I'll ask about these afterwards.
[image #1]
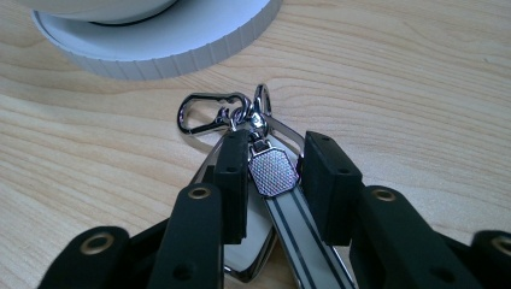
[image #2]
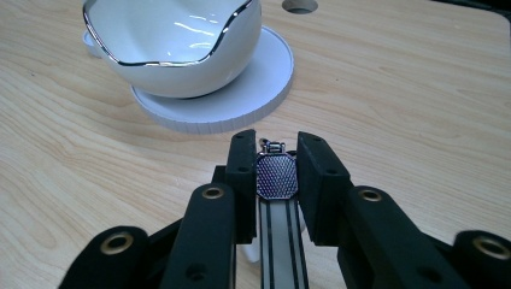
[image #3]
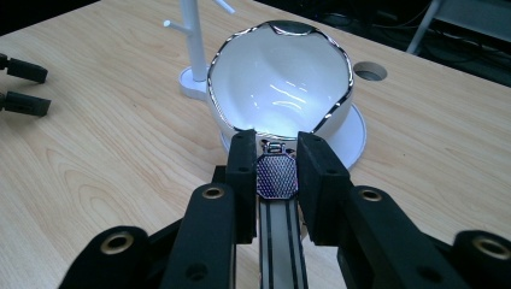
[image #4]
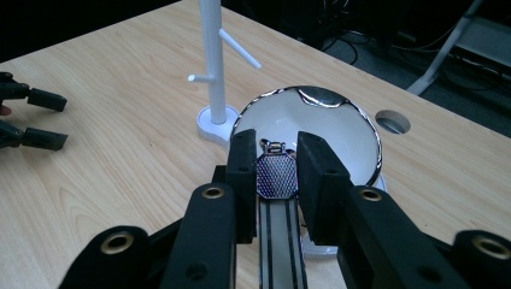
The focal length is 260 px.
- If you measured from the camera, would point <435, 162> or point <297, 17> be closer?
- Point <435, 162>
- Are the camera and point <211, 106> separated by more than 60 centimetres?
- No
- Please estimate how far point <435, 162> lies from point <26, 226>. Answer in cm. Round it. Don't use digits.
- Forty-eight centimetres
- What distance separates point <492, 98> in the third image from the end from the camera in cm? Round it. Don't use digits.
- Twenty-five centimetres
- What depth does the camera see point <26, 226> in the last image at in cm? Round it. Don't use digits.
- Twenty-seven centimetres
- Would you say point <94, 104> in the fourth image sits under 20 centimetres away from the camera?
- No
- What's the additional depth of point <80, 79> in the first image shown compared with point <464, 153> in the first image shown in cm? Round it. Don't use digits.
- Three centimetres
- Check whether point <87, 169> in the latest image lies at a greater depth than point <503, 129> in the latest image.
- No
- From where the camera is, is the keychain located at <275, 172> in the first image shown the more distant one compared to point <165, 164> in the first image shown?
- No
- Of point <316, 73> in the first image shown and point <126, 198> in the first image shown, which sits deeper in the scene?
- Point <316, 73> in the first image shown
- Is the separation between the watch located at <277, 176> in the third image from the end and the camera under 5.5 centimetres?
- No
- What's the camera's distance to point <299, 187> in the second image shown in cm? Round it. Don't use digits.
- Ten centimetres
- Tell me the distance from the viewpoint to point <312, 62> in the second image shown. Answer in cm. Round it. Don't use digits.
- Twenty-nine centimetres
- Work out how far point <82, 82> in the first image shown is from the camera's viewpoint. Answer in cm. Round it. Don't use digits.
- Fifteen centimetres
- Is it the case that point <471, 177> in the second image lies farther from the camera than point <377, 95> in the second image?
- No
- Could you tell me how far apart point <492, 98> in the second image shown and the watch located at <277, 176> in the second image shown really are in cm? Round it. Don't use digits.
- Twenty-seven centimetres
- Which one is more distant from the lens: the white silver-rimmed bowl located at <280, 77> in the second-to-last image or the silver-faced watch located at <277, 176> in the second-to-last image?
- The white silver-rimmed bowl
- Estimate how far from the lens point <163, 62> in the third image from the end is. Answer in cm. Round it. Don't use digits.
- Eighteen centimetres
